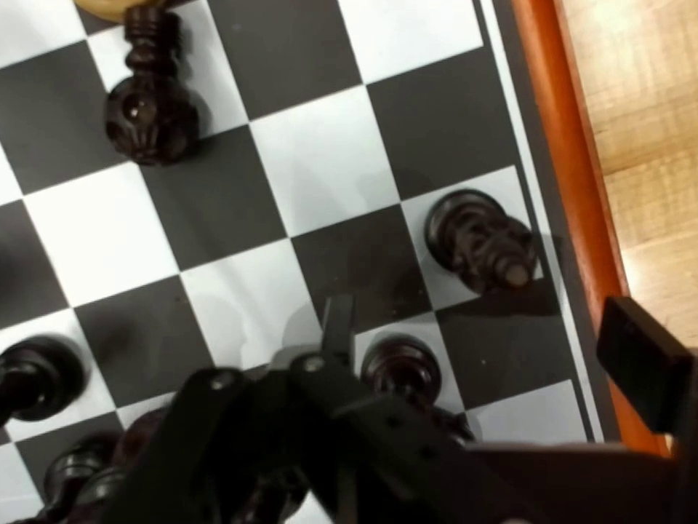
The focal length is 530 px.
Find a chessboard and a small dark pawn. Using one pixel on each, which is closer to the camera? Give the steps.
Chessboard: at (174, 264), depth ≈ 18.2 cm
Small dark pawn: at (480, 242), depth ≈ 13.0 cm
Compare the depths: 13.0 < 18.2
Closer: small dark pawn
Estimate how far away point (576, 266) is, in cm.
18.2
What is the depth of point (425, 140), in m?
0.17
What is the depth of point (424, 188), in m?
0.18
